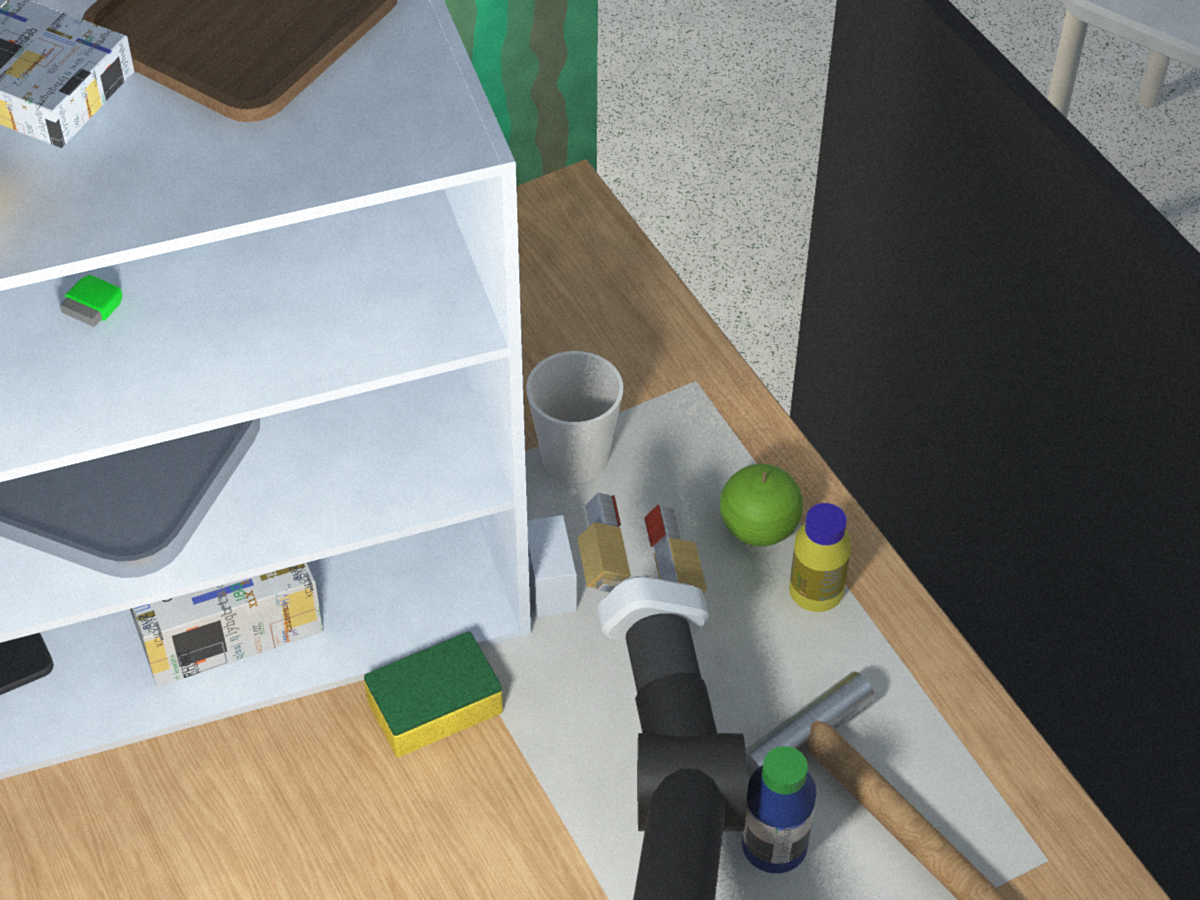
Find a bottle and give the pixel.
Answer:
[820, 559]

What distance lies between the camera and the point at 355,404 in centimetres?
163.3

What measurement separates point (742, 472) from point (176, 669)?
455 mm

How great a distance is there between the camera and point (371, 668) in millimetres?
1685

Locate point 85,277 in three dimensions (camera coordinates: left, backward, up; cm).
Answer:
(33.7, -147.3, 11.3)

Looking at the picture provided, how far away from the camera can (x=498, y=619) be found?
171.4 centimetres

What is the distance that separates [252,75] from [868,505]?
1239mm

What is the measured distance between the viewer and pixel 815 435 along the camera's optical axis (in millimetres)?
2516

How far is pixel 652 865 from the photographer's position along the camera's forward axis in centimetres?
141.8

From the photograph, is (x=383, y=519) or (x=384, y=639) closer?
(x=383, y=519)

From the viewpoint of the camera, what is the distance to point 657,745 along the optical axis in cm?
152.3

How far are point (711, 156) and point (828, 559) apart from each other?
4.859 ft

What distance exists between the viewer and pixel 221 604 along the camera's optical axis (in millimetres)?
1640

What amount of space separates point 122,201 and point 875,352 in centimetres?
114.2

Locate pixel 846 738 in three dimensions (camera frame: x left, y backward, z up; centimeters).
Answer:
(-18.2, -166.0, -21.3)

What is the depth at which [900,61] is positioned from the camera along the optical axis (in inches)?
79.66

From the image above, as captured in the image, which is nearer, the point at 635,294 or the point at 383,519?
the point at 383,519

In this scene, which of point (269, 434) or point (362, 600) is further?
point (362, 600)
